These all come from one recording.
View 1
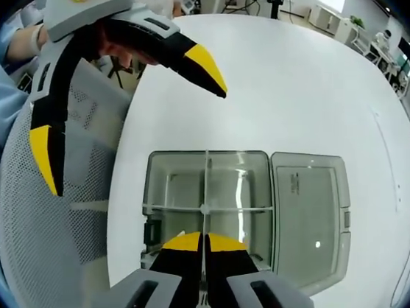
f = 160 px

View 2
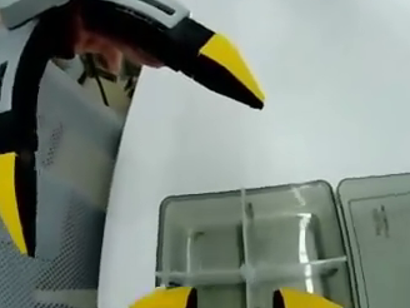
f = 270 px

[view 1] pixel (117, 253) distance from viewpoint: 0.149 m
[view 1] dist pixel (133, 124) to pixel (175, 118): 0.068 m
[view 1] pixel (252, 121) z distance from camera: 0.209 m
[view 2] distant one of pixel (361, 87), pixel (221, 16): pixel (221, 16)
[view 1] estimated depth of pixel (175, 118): 0.221 m
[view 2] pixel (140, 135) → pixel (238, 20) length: 0.254 m
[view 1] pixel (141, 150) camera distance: 0.204 m
